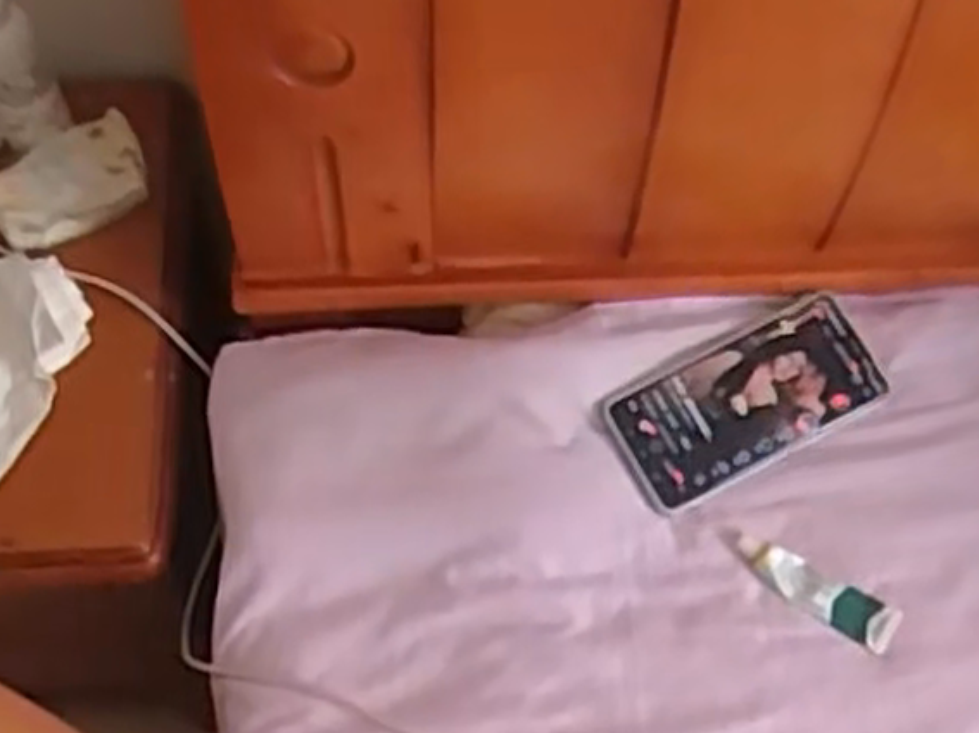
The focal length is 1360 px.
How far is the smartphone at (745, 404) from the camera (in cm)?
80.6
